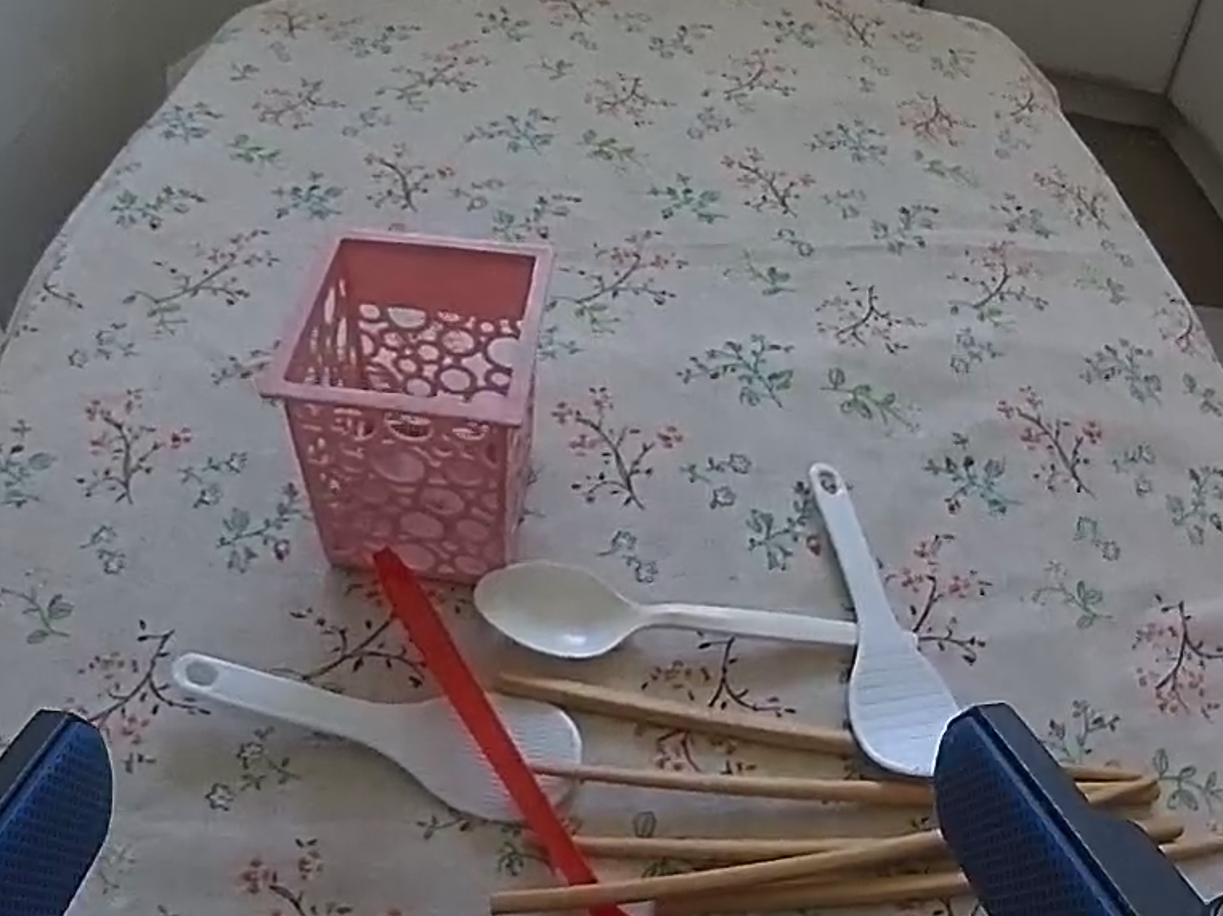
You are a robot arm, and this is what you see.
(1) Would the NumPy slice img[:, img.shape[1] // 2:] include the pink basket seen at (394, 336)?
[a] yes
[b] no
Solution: b
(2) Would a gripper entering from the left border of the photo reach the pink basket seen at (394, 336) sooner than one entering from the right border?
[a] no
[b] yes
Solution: b
